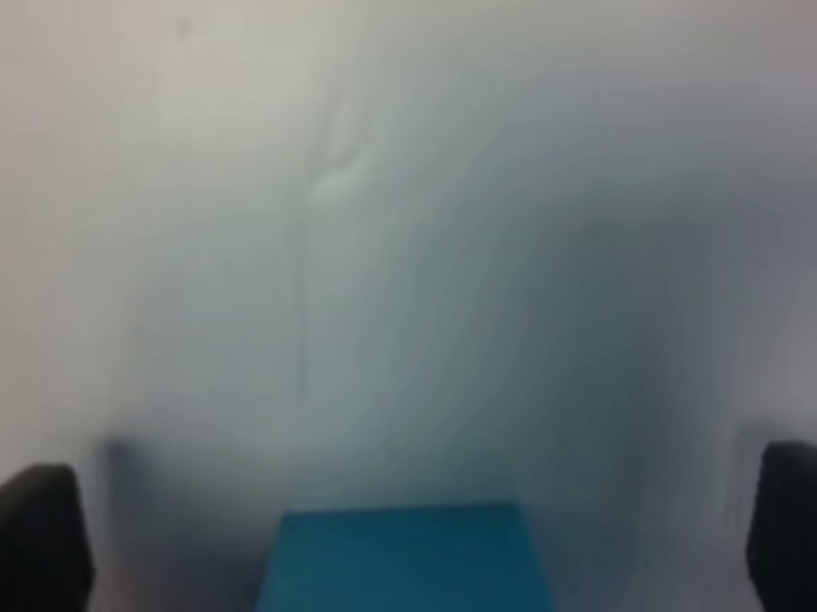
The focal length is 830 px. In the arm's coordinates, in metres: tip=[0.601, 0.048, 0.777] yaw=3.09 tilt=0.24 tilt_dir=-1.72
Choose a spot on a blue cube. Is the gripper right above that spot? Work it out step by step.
Blue cube: pixel (405, 558)
Going straight down, the gripper lands at: (393, 455)
Gap right in the picture ≈ 0.002 m
Gap up in the picture ≈ -0.010 m
Picture right, in the arm's axes = (cos(yaw), sin(yaw)) = (cos(3.09), sin(3.09)) = (-0.999, 0.052)
Picture up, in the arm's axes = (-sin(yaw), cos(yaw)) = (-0.052, -0.999)
Move = gap right * picture right + gap up * picture up = 0.002 * (-0.999, 0.052) + (-0.010) * (-0.052, -0.999) = (-0.001, 0.010) m
New position = tip + move = (0.601, 0.048) + (-0.001, 0.010) = (0.600, 0.058) m
Distance to move = sqrt((-0.001)^2 + 0.010^2) = 0.010 m
Lined up (within 0.02 m)? 0.010 < 0.02, so yes
